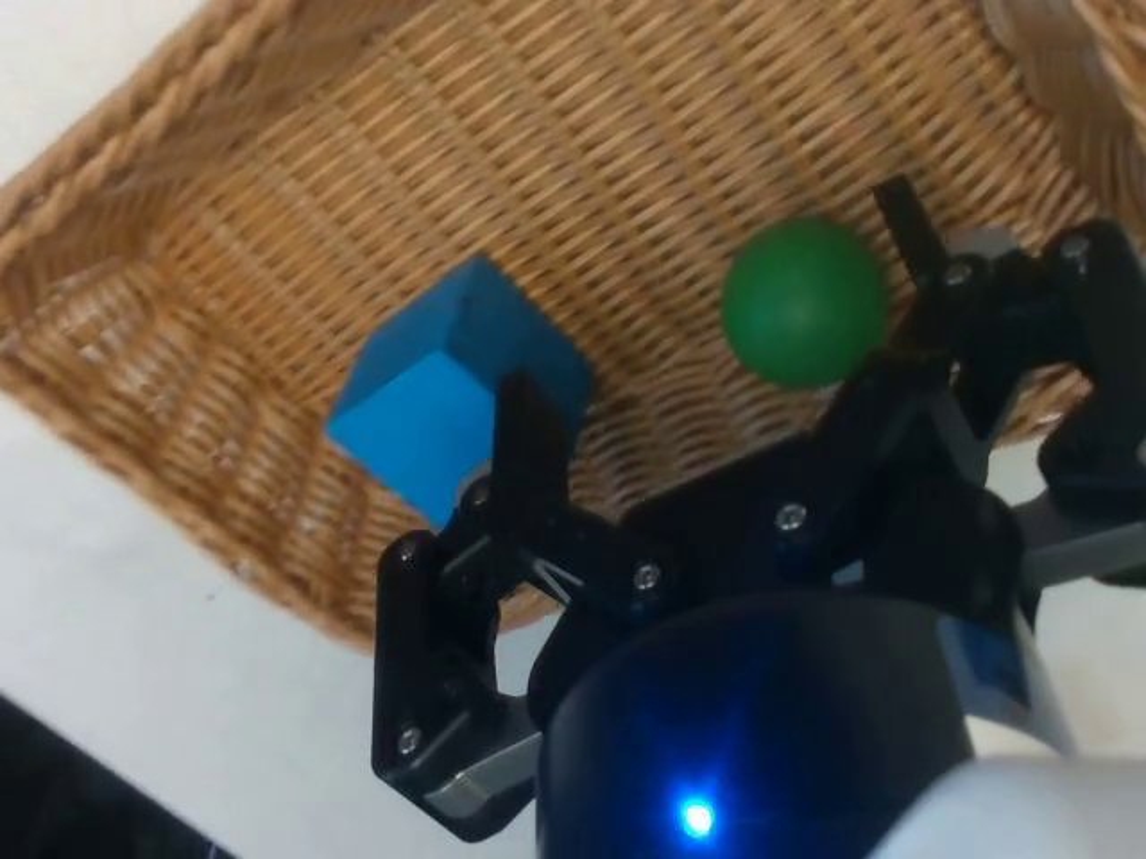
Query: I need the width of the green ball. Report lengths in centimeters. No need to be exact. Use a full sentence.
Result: The real-world width of the green ball is close to 4 cm.
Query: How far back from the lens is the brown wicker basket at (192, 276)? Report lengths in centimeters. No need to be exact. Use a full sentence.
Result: The camera is separated from the brown wicker basket at (192, 276) by 34 cm.
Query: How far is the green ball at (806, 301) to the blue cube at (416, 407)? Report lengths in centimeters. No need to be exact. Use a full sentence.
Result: The green ball at (806, 301) and the blue cube at (416, 407) sit about 10 cm from each other.
